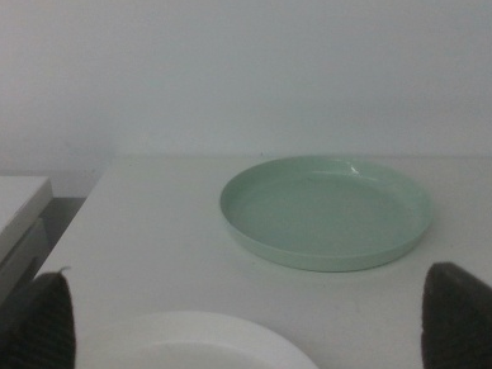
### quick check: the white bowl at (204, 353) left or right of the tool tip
For the white bowl at (204, 353), it's left.

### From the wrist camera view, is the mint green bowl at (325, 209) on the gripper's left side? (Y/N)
N

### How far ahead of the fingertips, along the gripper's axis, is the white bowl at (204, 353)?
That'd be 21 cm.

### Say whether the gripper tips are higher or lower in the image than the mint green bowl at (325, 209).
In the image, the gripper tips appear lower than the mint green bowl at (325, 209).

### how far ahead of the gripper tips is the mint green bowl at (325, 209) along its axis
40 cm along the approach axis.

